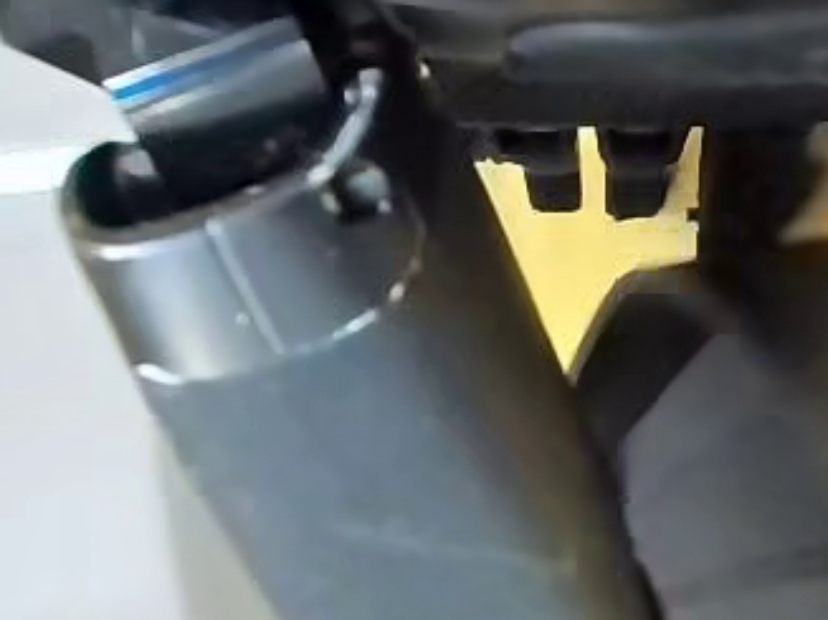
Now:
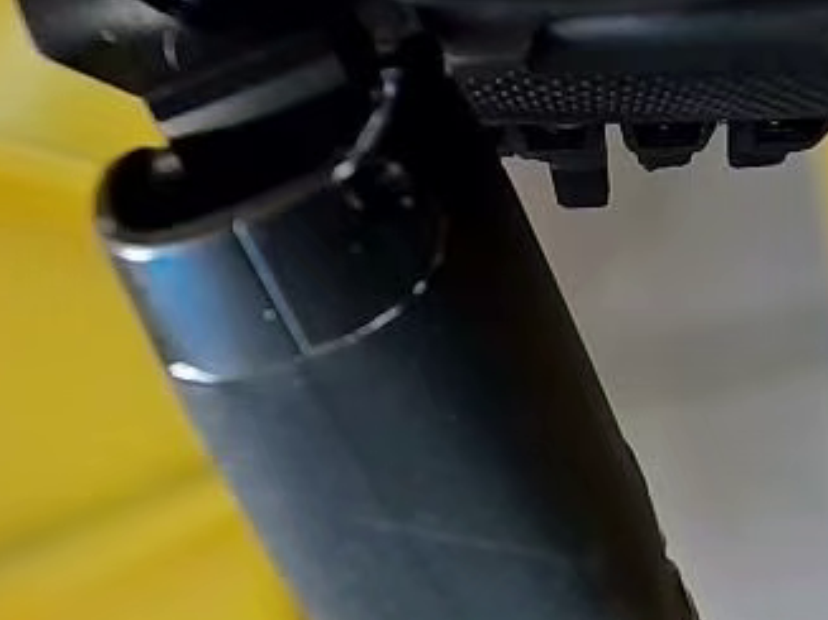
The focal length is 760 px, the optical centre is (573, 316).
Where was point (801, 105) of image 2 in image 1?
on the gripper
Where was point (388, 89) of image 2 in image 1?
on the gripper
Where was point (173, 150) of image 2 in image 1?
on the gripper
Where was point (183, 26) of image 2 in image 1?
on the gripper
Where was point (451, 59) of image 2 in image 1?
on the gripper
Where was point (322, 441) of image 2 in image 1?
on the gripper
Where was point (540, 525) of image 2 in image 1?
on the gripper
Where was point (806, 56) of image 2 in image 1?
on the gripper
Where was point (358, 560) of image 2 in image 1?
on the gripper
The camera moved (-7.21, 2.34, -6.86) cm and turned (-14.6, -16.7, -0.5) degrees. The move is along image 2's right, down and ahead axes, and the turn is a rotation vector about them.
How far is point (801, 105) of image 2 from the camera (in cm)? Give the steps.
In image 1: it moves with the camera, so can't triangulate
Depth by eye ~ 8.0 cm
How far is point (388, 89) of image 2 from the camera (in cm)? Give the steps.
In image 1: it moves with the camera, so can't triangulate
Depth by eye ~ 6.0 cm
